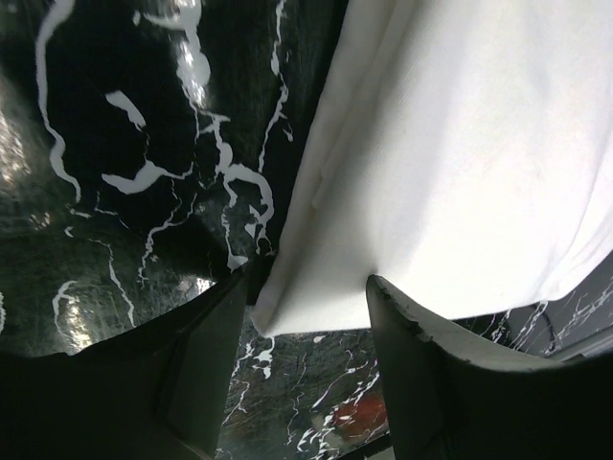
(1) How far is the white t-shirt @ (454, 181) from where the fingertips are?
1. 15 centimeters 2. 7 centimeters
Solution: 2.
